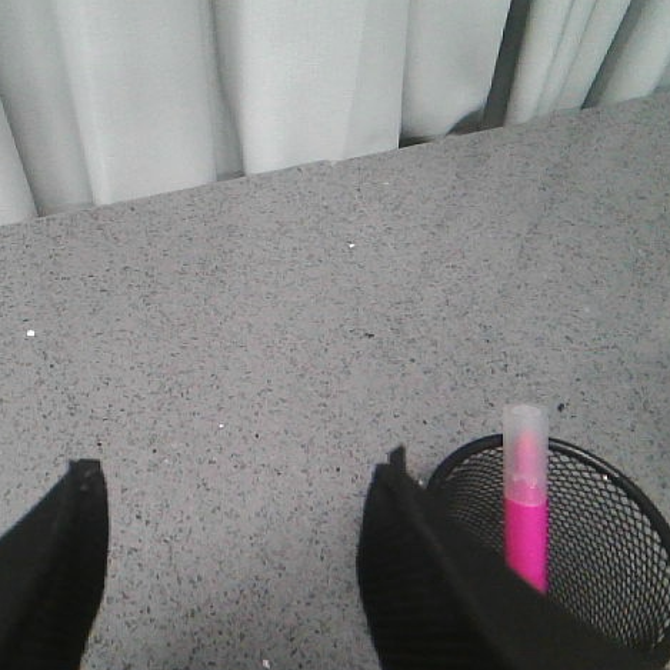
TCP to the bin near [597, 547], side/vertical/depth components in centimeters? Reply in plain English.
To get to the bin near [597, 547]: 13.5 centimeters right, 10.3 centimeters down and 11.8 centimeters forward.
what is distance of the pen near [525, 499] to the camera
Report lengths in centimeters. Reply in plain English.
Approximately 21.5 centimeters.
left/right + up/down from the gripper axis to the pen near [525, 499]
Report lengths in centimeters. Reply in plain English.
The alignment correction needed for the pen near [525, 499] in gripper coordinates is 8.8 centimeters right and 5.7 centimeters down.
